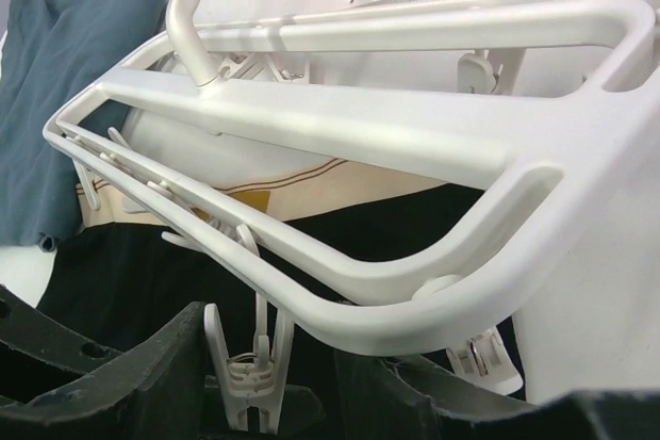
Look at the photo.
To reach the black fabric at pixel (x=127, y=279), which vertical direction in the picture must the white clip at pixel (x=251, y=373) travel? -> Up
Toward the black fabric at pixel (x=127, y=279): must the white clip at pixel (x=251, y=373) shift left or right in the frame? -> Left
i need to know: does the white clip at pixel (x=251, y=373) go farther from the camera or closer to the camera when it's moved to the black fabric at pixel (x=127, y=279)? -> Farther
